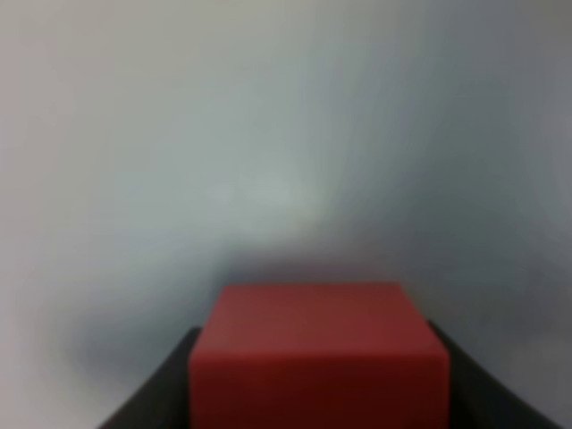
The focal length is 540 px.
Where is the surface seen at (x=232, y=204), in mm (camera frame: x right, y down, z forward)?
(-14, -3, 141)

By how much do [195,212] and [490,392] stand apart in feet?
0.264

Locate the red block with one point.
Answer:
(317, 349)

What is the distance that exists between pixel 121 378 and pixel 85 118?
0.229 feet

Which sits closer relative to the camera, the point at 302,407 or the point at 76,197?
the point at 302,407

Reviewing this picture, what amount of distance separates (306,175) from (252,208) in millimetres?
16

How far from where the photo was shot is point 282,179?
13.8 cm

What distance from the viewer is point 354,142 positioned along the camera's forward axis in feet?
0.445

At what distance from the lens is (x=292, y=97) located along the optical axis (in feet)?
0.445

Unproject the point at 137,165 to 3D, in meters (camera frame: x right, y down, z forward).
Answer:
(-0.039, -0.013, 0.142)

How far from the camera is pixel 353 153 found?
0.136 meters

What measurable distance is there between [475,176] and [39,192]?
0.113 metres

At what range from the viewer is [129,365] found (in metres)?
0.111

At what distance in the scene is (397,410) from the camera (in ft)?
0.347

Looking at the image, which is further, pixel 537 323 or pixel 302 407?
pixel 537 323

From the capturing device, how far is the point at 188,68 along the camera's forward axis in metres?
0.137

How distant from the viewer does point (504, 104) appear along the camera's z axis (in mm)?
131
